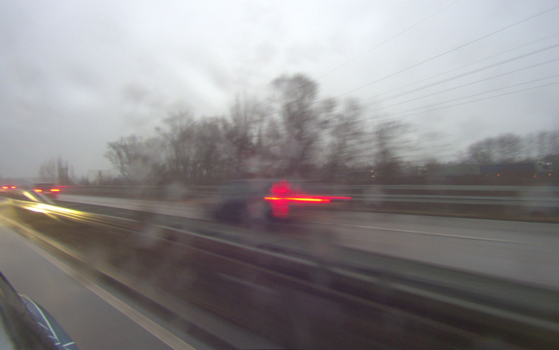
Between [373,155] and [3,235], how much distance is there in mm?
16212

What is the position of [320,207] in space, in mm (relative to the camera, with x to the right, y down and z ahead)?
(1047, 749, 6674)

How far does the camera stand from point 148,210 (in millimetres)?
15936

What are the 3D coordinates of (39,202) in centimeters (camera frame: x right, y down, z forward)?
(-922, 108, 1138)

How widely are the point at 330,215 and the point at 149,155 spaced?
3747 centimetres

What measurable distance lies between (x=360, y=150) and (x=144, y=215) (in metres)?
14.0

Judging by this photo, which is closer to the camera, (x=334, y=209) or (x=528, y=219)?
(x=334, y=209)

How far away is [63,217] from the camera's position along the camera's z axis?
26.1 ft

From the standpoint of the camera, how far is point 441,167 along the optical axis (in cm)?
1752

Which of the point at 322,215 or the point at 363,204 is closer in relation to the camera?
the point at 322,215

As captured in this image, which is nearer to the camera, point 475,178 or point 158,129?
point 475,178

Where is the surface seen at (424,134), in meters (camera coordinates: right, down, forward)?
(8.65, -2.25, 16.77)

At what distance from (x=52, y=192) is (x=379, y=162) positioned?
25.1 meters

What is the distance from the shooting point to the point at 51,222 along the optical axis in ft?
29.0

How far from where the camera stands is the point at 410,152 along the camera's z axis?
57.9ft

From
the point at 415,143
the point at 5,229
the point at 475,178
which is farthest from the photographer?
the point at 415,143

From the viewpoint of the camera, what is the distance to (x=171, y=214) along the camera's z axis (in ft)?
43.2

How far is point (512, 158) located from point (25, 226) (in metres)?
28.8

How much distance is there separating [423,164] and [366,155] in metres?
4.63

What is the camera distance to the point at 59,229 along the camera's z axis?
332 inches

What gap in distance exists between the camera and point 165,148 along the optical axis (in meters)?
41.2

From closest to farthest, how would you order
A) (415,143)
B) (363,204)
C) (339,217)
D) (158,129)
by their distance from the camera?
1. (339,217)
2. (363,204)
3. (415,143)
4. (158,129)

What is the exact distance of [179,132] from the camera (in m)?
52.6
